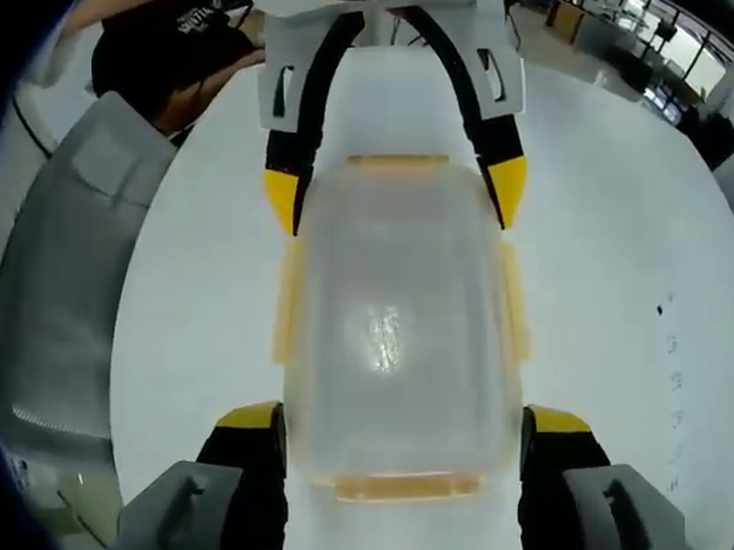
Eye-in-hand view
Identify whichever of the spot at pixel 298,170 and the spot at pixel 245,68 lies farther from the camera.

The spot at pixel 245,68.

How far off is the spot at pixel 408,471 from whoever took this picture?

Roughly 4.7 in.

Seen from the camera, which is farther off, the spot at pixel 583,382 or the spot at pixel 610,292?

The spot at pixel 610,292.

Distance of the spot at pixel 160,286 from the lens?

Roughly 8.8 in.

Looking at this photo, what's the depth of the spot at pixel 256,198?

Roughly 9.9 in.

